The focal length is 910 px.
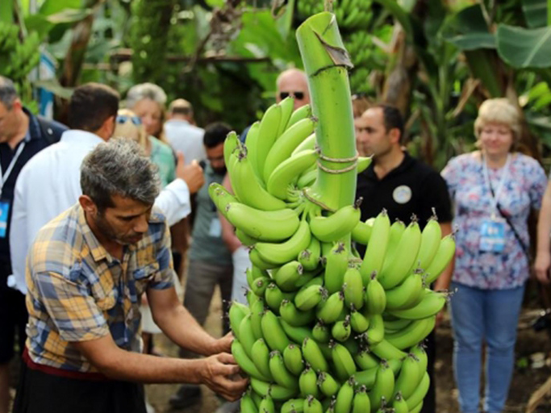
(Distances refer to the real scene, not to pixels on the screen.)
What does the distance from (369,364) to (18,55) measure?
431 cm

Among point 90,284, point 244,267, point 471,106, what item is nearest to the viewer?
point 90,284

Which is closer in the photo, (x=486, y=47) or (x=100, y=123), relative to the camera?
(x=100, y=123)

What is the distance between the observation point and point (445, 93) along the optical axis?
21.3 feet

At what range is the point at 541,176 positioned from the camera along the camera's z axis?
4.71 metres

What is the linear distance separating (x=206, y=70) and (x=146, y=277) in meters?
8.22

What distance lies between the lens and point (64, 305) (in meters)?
2.66

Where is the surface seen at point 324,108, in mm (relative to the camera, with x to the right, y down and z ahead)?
(111, -222, 2054)

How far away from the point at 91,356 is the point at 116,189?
0.52 metres

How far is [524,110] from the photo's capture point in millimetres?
6710

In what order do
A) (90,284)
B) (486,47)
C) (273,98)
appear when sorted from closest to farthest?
1. (90,284)
2. (486,47)
3. (273,98)

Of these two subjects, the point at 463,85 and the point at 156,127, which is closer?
the point at 156,127

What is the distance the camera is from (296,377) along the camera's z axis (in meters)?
2.34

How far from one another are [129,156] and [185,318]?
717 millimetres

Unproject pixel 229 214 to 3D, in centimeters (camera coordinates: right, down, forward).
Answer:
(-11, 2, 224)

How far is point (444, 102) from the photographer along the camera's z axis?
651 cm

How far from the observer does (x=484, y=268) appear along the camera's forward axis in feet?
15.0

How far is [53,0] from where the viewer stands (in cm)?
646

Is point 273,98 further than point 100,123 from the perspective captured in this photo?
Yes

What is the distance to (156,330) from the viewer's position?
453 cm

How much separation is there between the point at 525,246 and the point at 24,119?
261 centimetres

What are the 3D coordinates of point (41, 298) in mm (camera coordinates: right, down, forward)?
(-698, 273, 2702)

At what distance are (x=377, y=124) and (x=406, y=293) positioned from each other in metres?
2.07
